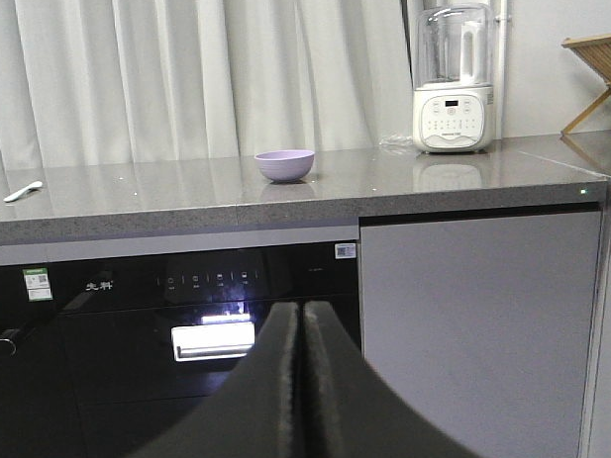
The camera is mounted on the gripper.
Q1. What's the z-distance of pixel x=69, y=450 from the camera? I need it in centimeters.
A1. I'd estimate 106.3 cm.

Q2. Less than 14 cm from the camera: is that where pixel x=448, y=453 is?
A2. Yes.

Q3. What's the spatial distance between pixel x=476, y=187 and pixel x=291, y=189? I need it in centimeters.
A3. Roughly 35.4 cm.

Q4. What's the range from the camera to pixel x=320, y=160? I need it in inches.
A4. That's 52.4 in.

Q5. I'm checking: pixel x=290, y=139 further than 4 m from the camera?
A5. No.

